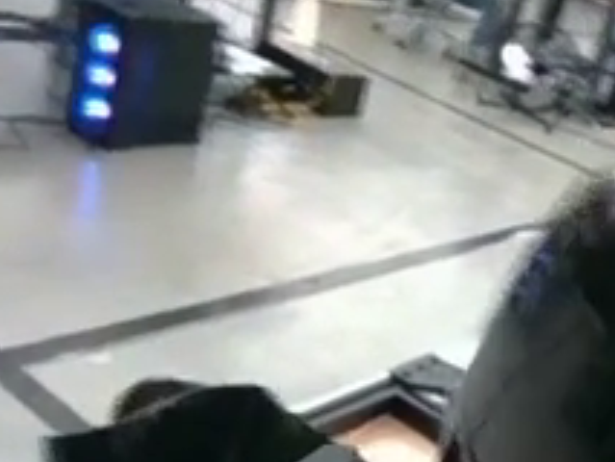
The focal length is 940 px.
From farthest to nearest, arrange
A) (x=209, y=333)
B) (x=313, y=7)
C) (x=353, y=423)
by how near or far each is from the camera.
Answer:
1. (x=313, y=7)
2. (x=209, y=333)
3. (x=353, y=423)

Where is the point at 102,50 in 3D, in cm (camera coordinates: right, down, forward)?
(-69.9, -62.6, 360.3)

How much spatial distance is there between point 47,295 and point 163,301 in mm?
293

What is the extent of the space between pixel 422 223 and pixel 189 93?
1025 millimetres

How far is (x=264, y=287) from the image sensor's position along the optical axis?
9.538 ft

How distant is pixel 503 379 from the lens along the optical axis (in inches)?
3.87

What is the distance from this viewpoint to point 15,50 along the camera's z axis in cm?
450.8

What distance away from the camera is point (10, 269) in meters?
2.69

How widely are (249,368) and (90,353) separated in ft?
1.25

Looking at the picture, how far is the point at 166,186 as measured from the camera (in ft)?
11.57

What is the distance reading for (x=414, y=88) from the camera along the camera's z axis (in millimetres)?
5527

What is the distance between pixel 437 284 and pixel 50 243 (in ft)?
4.06

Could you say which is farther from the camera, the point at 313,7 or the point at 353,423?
the point at 313,7

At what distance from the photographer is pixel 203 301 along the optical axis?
2748 mm

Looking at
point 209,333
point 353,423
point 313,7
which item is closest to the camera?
point 353,423

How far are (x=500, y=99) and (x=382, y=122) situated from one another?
939 mm

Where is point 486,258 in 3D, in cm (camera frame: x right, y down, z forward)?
(69.6, 10.4, 359.8)

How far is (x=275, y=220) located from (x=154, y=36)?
0.81 metres

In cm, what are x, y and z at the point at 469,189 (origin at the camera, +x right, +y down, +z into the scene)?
(76.2, -19.8, 438.5)

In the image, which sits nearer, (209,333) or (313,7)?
(209,333)

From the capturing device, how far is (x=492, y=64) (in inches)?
213.47

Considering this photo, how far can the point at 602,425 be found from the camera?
0.09m
